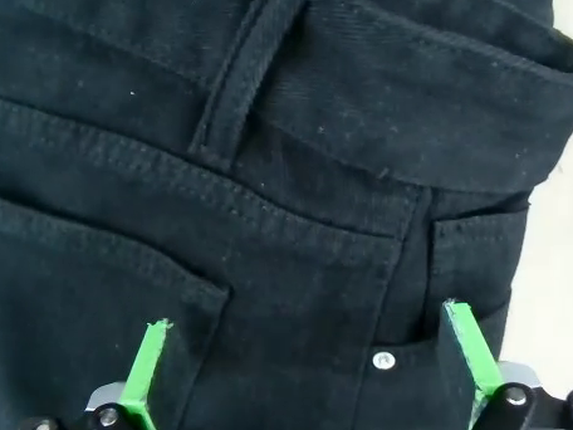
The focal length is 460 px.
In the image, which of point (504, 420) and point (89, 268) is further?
point (89, 268)

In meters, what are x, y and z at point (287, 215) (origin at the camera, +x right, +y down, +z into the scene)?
(0.000, 0.000, 0.129)

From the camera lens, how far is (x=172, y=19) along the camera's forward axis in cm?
11.9

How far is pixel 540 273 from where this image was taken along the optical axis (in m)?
0.191

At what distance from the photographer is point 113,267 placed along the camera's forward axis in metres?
0.136

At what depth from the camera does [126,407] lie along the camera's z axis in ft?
0.325

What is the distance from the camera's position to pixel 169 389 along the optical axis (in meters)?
0.119

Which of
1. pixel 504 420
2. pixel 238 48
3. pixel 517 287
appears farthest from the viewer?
pixel 517 287

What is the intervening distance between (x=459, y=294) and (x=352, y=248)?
40mm

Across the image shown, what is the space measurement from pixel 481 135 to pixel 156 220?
97mm

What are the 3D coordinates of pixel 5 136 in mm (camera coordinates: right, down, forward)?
(-94, -25, 132)

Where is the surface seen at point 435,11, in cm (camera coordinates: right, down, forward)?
(4.1, -5.8, 11.6)

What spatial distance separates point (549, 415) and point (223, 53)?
120mm

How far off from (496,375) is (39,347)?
150mm

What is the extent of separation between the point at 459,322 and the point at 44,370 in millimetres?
145

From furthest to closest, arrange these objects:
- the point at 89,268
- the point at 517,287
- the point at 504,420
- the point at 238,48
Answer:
the point at 517,287
the point at 89,268
the point at 238,48
the point at 504,420

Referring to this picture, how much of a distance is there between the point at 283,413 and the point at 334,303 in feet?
0.153

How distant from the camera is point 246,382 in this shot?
146mm

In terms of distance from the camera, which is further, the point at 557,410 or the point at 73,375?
the point at 73,375

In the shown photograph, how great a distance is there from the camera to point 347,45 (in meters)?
0.107

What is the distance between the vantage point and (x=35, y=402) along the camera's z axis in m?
0.150

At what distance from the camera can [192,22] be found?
0.387 ft

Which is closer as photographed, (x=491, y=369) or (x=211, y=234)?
(x=491, y=369)
